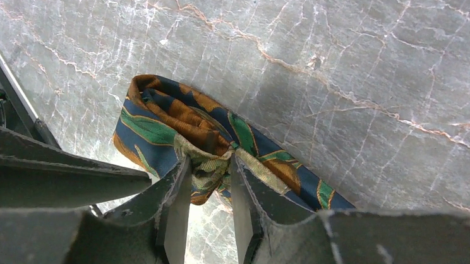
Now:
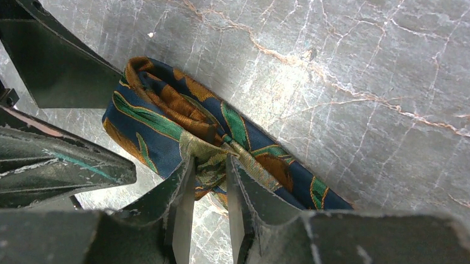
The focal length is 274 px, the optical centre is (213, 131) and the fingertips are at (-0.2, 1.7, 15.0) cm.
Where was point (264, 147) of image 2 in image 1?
[271, 152]
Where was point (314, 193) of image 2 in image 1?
[321, 195]
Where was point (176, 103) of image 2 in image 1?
[185, 115]
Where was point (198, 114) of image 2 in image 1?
[206, 123]
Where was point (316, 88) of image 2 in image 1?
[319, 95]
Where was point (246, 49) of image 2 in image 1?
[254, 58]
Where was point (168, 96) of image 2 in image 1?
[177, 109]
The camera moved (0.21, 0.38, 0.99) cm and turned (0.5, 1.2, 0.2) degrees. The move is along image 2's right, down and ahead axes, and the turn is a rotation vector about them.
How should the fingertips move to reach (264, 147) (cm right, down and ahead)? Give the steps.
In image 1: (271, 152)
Lens distortion: small
Corrected for the turn = (271, 152) rotated by (-0.5, -1.2, -0.2) degrees = (265, 154)
Disparity in y = 154 − 147 = 7 px, too small to triangulate
Depth by eye ≈ 14.7 cm
Right of the camera = (x − centre x) × depth ÷ focal length = (264 − 213) × 14.7 ÷ 274 = 2.7 cm
Down from the camera = (y − centre y) × depth ÷ focal length = (147 − 131) × 14.7 ÷ 274 = 0.9 cm
Offset = (right, down, depth) − fingertips = (2.7, 0.9, 14.7) − (-0.2, 1.7, 15.0) = (2.9, -0.8, -0.3) cm
Would closing now pinch that exact spot? maybe
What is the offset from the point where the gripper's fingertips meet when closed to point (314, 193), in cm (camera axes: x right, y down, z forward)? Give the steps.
In image 1: (321, 195)
Lens distortion: small
Corrected for the turn = (321, 195) rotated by (-0.5, -1.2, -0.2) degrees = (315, 197)
Disparity in y = 197 − 193 = 4 px, too small to triangulate
Depth by eye ≈ 13.4 cm
Right of the camera = (x − centre x) × depth ÷ focal length = (314 − 213) × 13.4 ÷ 274 = 4.9 cm
Down from the camera = (y − centre y) × depth ÷ focal length = (193 − 131) × 13.4 ÷ 274 = 3.0 cm
Offset = (right, down, depth) − fingertips = (4.9, 3.0, 13.4) − (-0.2, 1.7, 15.0) = (5.1, 1.3, -1.6) cm
Would closing now pinch that exact spot? no
